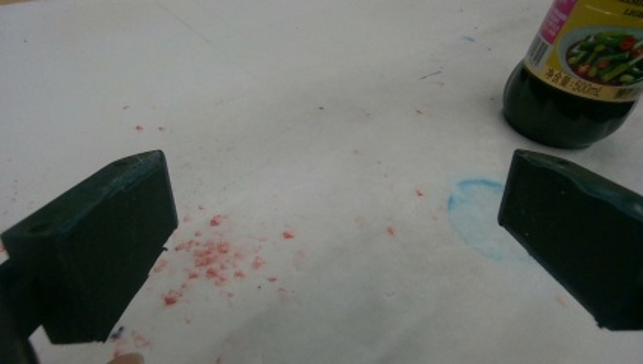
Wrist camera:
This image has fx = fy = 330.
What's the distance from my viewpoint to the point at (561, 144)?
Around 26.5cm
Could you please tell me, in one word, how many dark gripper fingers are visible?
Two
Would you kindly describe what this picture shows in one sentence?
A gripper's two dark fingers reach over a pale surface marked with red specks and a blue ring, with a labelled bottle of dark liquid at the upper right.
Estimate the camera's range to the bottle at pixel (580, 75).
Around 23.2cm
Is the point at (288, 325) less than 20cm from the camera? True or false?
True
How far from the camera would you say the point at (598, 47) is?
Around 21.9cm
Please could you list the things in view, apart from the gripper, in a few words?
Bottle, red specks, blue ring mark, pale surface
